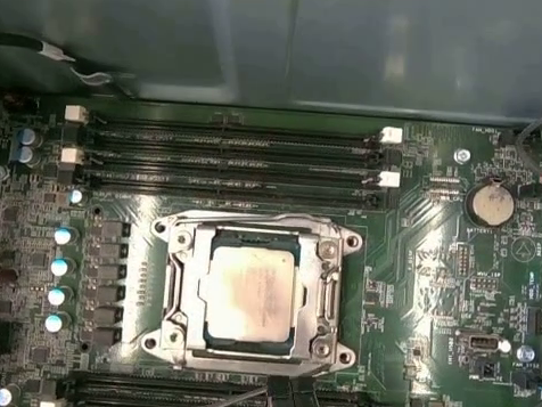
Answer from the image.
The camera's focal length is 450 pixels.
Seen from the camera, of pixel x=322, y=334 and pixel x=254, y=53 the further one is pixel x=322, y=334.
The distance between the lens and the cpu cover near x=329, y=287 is 0.21 m.
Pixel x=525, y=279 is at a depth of 0.22 m.
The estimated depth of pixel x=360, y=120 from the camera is 0.22 m.
